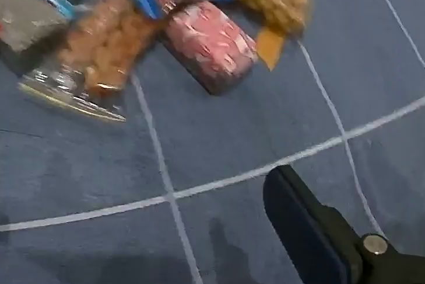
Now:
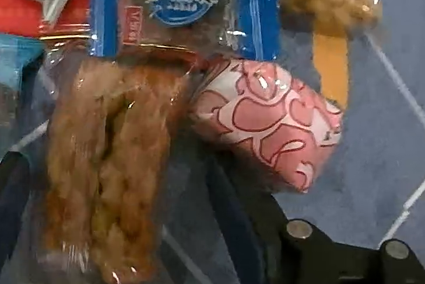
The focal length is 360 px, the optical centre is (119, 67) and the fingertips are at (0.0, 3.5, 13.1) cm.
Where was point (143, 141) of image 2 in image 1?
[138, 26]
